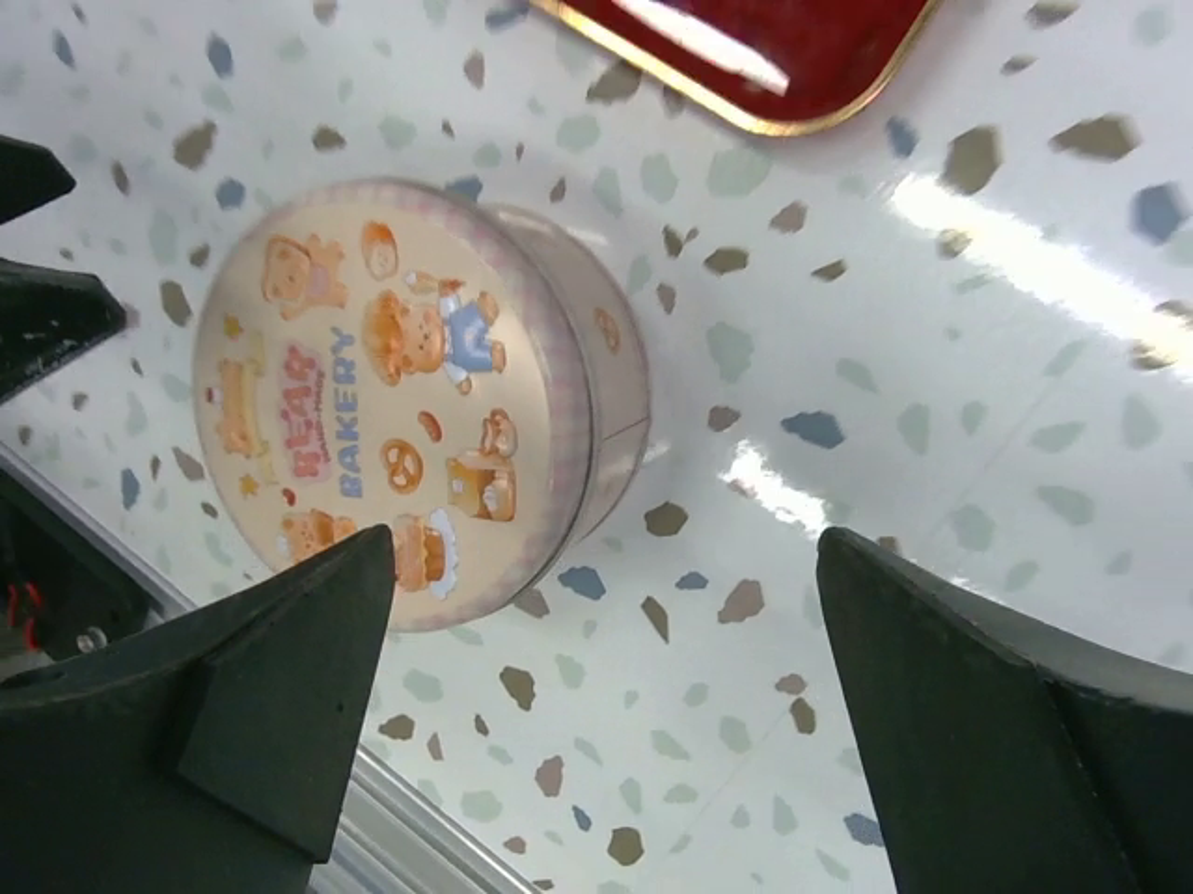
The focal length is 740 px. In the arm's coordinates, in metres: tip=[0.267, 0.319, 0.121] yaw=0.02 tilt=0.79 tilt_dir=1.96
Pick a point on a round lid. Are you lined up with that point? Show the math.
Round lid: at (392, 377)
Spot straight below the gripper: (717, 464)
Error right in the picture ≈ -0.076 m
Error up in the picture ≈ 0.032 m
Picture right, in the arm's axes = (cos(yaw), sin(yaw)) = (cos(0.02), sin(0.02)) = (1.000, 0.020)
Picture up, in the arm's axes = (-sin(yaw), cos(yaw)) = (-0.020, 1.000)
Move = error right × picture right + error up × picture up = -0.076 × (1.000, 0.020) + 0.032 × (-0.020, 1.000) = (-0.077, 0.030) m
New position = tip + move = (0.267, 0.319) + (-0.077, 0.030) = (0.190, 0.349) m
Length of the move = √((-0.077)² + 0.030²) = 0.083 m
Lined up (within 0.02 m)? 0.083 ≥ 0.02, so no
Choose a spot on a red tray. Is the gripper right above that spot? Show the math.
Red tray: at (826, 54)
Spot straight below the gripper: (717, 464)
Error right in the picture ≈ 0.031 m
Error up in the picture ≈ 0.124 m
Picture right, in the arm's axes = (cos(yaw), sin(yaw)) = (cos(0.02), sin(0.02)) = (1.000, 0.020)
Picture up, in the arm's axes = (-sin(yaw), cos(yaw)) = (-0.020, 1.000)
Move = error right × picture right + error up × picture up = 0.031 × (1.000, 0.020) + 0.124 × (-0.020, 1.000) = (0.029, 0.125) m
New position = tip + move = (0.267, 0.319) + (0.029, 0.125) = (0.296, 0.444) m
Length of the move = √(0.029² + 0.125²) = 0.128 m
Lined up (within 0.02 m)? 0.128 ≥ 0.02, so no
